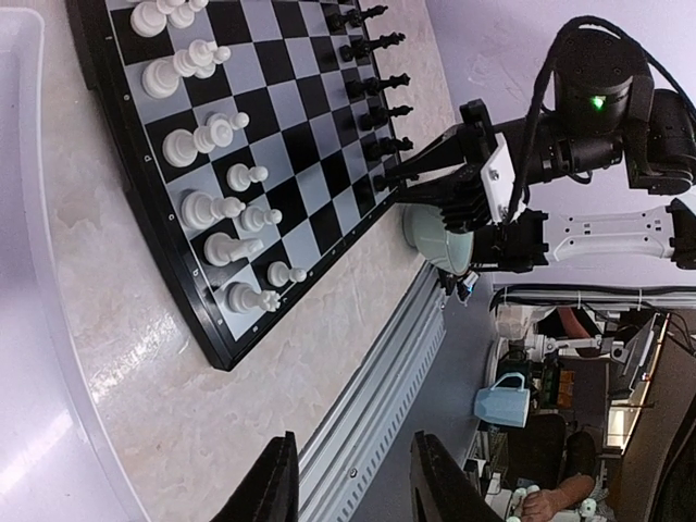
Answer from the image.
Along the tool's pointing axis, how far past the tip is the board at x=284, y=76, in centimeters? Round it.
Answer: ~21 centimetres
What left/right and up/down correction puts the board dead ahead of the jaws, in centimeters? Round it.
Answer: Left by 4 centimetres, up by 10 centimetres
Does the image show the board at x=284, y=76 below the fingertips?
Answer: No
